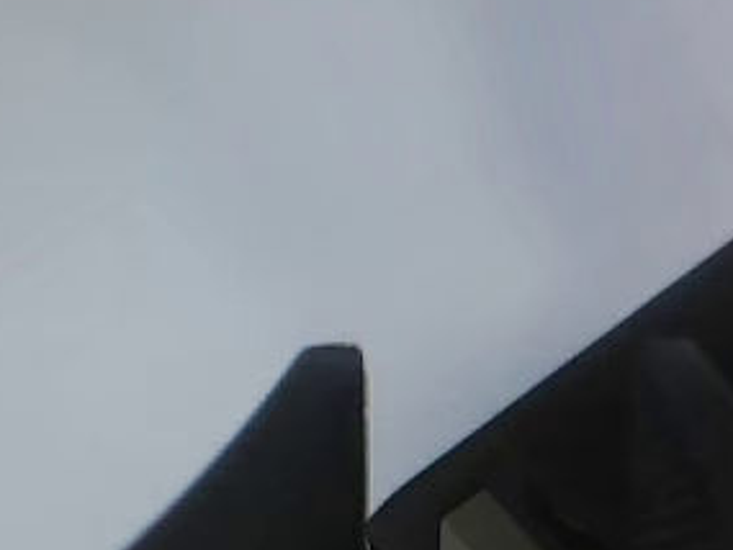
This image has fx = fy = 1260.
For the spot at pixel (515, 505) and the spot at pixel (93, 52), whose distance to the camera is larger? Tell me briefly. That's the spot at pixel (515, 505).
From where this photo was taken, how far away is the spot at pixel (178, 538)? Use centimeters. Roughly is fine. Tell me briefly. Around 9 centimetres.
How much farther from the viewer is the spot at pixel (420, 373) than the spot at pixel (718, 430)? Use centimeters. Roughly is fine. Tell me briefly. 22 centimetres, approximately.
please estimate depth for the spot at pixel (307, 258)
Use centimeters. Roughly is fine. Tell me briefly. Estimated at 31 centimetres.
